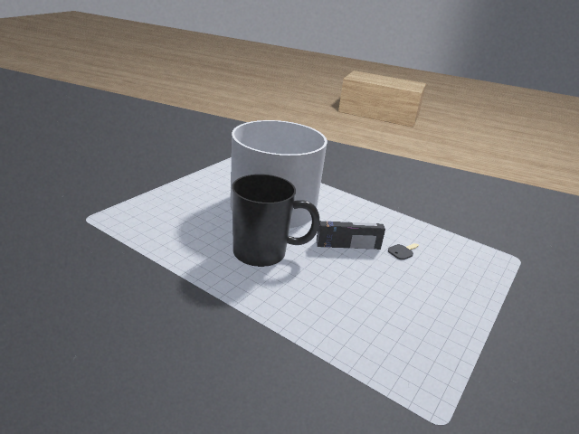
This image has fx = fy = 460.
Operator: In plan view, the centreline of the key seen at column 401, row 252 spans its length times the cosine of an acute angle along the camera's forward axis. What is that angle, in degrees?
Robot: 51
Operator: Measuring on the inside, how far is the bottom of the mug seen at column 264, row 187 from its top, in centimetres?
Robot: 8.7
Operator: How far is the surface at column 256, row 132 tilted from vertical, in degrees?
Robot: 0
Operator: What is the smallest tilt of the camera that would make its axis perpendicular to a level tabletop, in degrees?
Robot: 60
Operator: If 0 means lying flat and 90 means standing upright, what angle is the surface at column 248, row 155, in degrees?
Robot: 90
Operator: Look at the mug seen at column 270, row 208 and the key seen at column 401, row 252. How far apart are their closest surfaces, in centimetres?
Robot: 11.0
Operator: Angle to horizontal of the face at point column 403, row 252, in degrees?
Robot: 1
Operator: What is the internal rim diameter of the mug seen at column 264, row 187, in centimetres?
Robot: 7.1
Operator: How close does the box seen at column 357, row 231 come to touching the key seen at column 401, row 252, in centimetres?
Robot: 0.9
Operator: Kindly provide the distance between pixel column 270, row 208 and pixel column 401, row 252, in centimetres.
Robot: 20.0
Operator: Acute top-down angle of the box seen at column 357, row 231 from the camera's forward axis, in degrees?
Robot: 83
